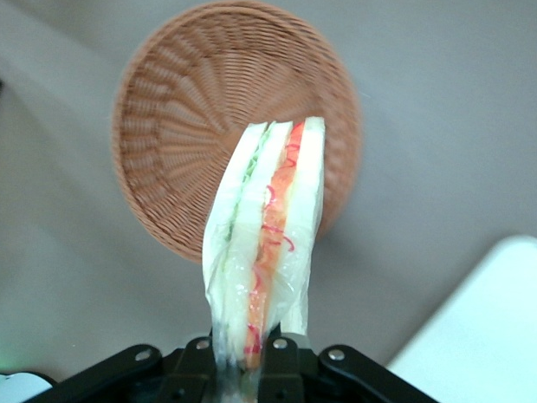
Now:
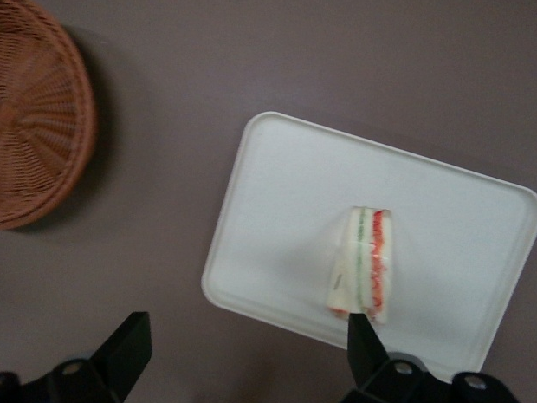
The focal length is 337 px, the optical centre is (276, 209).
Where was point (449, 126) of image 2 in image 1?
out of view
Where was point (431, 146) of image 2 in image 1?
out of view
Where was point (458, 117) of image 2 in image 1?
out of view
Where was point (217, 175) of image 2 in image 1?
[439, 278]
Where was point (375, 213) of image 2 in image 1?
out of view
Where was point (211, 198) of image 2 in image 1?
[422, 298]
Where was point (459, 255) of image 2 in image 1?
out of view
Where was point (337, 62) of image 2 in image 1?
out of view
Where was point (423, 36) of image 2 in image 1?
out of view
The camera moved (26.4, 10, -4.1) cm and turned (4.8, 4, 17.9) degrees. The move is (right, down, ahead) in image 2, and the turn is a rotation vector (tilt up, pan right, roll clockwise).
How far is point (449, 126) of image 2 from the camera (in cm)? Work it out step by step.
Same point in image 1: out of view, so can't triangulate
Estimated depth ≈ 40.9 cm
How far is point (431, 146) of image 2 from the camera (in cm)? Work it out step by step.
Same point in image 1: out of view, so can't triangulate
Estimated depth ≈ 41.4 cm
